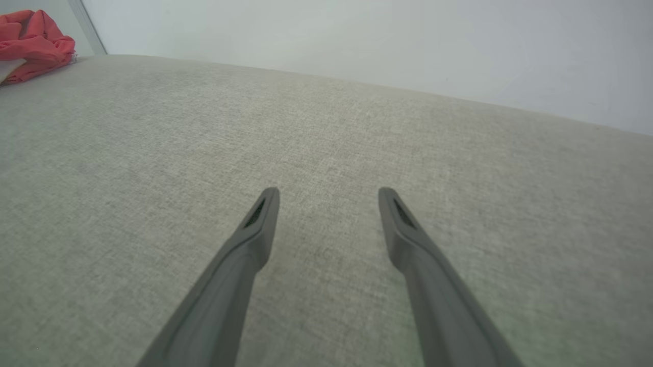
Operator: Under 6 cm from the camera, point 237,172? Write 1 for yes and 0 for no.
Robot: 0
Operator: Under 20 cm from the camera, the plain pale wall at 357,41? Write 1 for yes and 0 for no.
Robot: 0
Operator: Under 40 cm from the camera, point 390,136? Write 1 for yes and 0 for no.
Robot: 1
